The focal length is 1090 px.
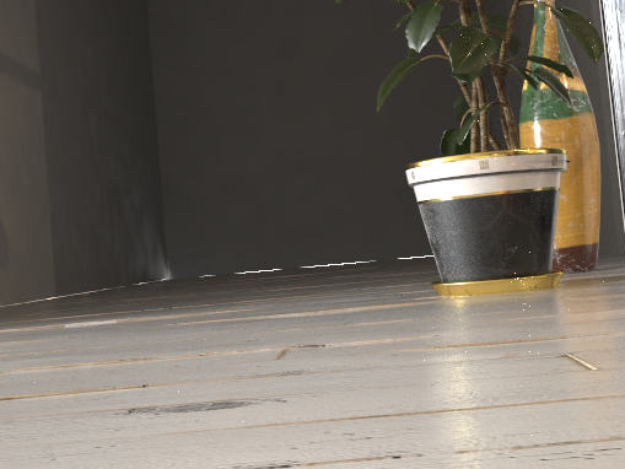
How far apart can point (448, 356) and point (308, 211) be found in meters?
7.73

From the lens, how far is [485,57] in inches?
89.8

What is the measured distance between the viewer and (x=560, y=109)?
291cm

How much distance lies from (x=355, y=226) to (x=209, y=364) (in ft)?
24.8

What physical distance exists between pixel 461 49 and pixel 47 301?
3240mm

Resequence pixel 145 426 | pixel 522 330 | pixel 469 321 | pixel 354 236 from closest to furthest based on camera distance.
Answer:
pixel 145 426 < pixel 522 330 < pixel 469 321 < pixel 354 236

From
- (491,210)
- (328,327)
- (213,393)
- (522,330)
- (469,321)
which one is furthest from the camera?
(491,210)

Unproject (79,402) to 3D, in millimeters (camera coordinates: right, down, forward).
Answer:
(-220, 158, 1038)

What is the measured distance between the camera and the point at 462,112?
8.64ft

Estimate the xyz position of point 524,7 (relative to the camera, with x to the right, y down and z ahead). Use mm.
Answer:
(1187, -1266, 6004)

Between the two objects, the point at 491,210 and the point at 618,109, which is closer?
the point at 618,109

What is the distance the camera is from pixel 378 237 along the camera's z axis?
884cm

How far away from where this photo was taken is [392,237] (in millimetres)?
8843

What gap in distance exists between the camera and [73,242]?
608 cm

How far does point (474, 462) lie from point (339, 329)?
3.52 ft

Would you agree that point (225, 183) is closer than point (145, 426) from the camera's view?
No

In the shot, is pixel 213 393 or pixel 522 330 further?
pixel 522 330

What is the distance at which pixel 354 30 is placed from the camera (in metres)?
8.87

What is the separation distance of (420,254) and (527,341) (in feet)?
24.9

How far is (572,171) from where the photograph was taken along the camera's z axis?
2907mm

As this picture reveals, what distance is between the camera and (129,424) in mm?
865

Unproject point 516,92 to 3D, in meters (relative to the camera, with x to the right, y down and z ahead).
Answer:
(1.25, -0.87, 6.63)

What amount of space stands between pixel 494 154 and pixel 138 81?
638 cm
